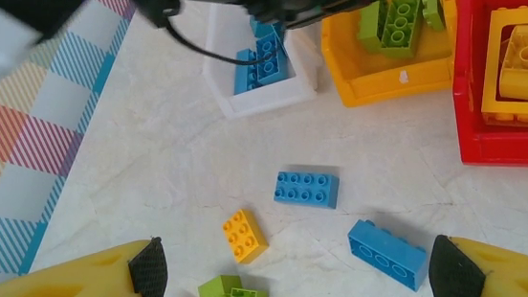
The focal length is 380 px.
Judging by the picture, is the white container at (x=231, y=34) right of the gripper or left of it?
a) right b) left
Answer: b
As the frame is displayed, does the green lego at (x=215, y=291) sit down or up from the yellow-orange lego at (x=243, y=234)?
a) down b) up
Answer: a
in the photo, does the yellow-orange lego at (x=243, y=234) have to go down or up to get to the white container at (x=231, y=34)?
a) up b) down
Answer: a
Would translating the green lego at (x=215, y=291) in the image's +x direction increase its horizontal distance from the gripper?
a) Yes b) No
Answer: b
